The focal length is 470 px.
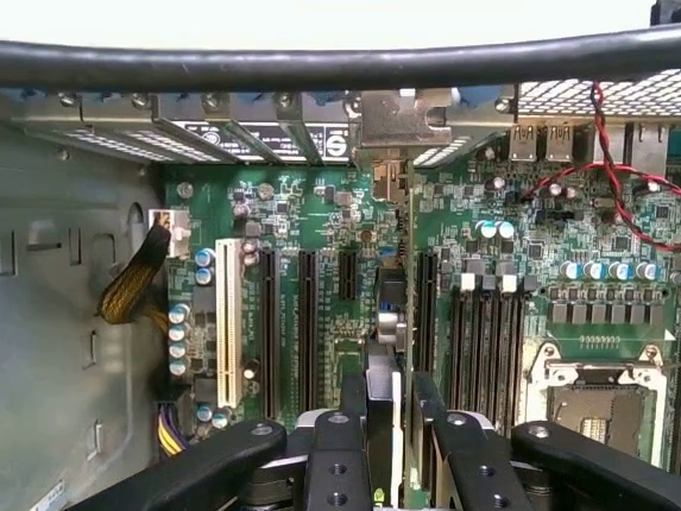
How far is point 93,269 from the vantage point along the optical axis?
19.4cm

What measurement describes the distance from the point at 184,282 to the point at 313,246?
7.0cm

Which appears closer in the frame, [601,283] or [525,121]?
[525,121]

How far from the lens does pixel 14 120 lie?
0.444 ft

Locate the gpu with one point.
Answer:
(386, 332)

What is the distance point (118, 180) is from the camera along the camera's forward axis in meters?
0.212

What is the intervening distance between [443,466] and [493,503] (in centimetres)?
2.1

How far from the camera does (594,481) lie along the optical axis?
3.42 inches

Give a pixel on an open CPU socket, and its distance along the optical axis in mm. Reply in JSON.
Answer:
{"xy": [596, 408], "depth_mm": 246}

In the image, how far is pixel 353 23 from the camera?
0.089m

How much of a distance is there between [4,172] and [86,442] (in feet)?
0.365

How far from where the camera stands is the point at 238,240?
0.240 metres

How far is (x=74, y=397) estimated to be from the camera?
0.180 m

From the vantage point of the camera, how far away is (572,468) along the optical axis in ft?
0.300

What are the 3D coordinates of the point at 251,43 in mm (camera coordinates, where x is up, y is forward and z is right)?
(40, 90, -17)

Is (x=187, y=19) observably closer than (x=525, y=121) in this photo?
Yes

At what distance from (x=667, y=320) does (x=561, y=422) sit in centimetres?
7.9

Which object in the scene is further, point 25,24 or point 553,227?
point 553,227

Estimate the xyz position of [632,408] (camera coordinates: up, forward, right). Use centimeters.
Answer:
(-8.3, 24.5, 15.8)
